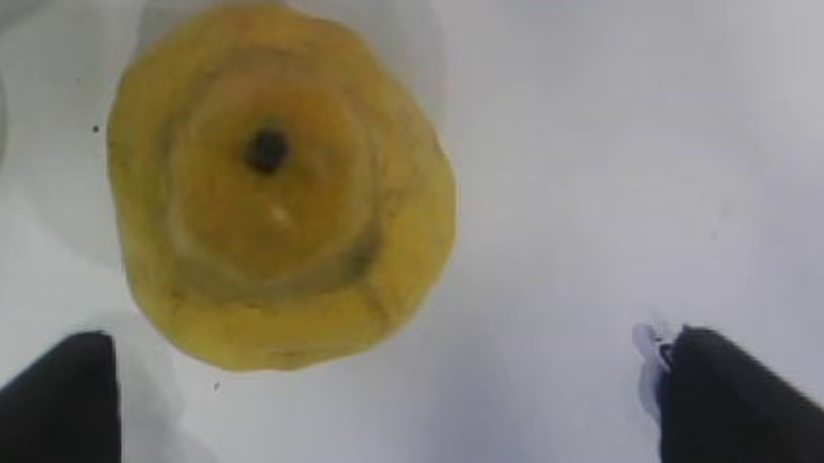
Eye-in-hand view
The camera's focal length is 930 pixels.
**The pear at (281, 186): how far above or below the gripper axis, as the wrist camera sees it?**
Up 0.8 in

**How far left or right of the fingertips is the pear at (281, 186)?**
Left 0.6 in

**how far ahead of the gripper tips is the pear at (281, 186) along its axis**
0.9 in

